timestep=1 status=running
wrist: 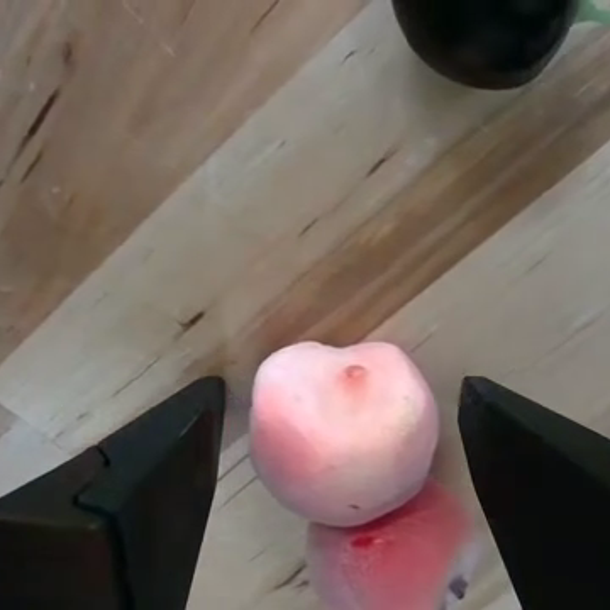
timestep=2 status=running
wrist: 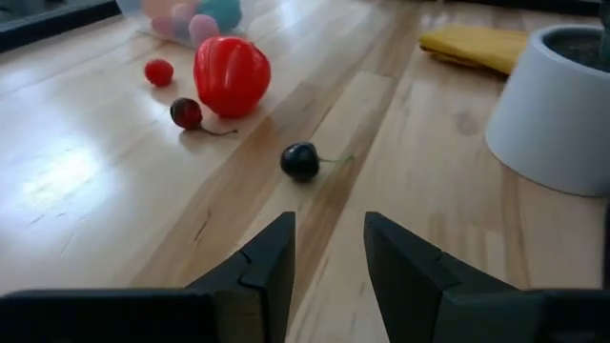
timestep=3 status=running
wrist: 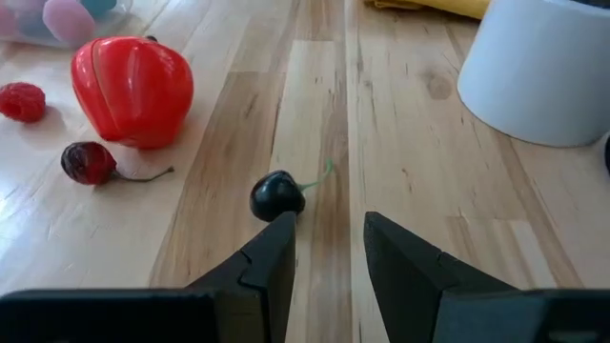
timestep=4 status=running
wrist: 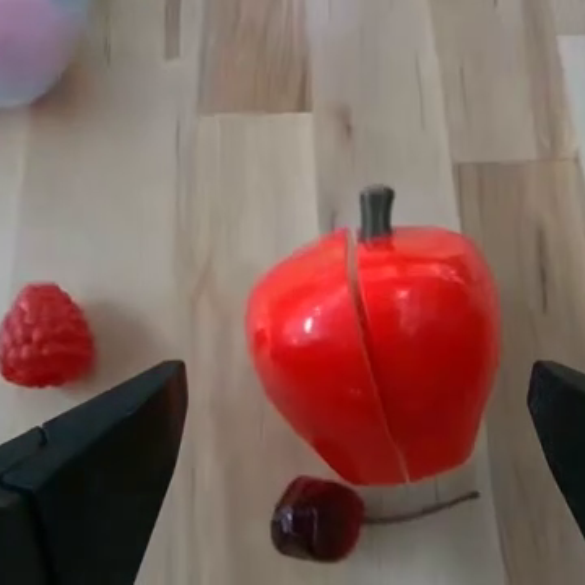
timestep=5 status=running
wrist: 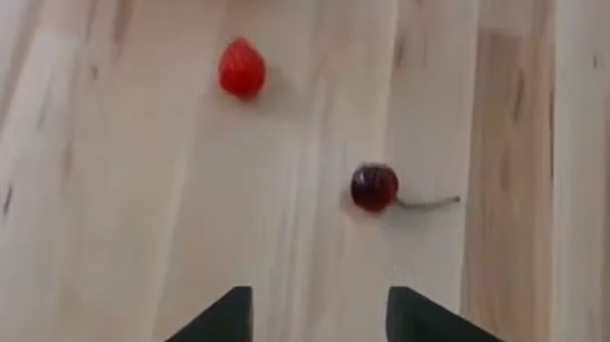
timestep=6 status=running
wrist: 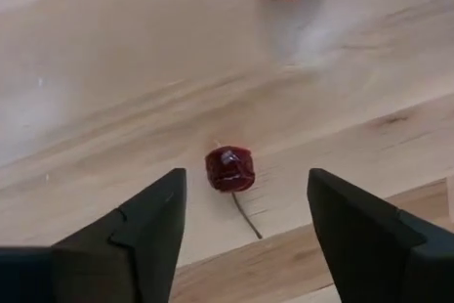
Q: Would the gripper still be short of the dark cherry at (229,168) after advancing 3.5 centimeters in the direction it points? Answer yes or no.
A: no
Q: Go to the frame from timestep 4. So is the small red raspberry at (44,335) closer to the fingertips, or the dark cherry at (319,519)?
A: dark cherry
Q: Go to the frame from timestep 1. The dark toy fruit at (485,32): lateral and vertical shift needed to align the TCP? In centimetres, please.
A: 1.4 right, then 6.5 up
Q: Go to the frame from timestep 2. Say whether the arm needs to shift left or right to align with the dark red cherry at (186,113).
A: left
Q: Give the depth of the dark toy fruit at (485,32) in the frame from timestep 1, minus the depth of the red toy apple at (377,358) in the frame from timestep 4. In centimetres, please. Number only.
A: -3.2
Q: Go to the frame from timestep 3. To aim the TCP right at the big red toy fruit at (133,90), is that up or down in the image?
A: up
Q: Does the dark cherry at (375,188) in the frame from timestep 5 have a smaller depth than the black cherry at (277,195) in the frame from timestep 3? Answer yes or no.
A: no
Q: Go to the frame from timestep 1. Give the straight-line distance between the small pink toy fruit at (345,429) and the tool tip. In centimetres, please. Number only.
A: 2.7
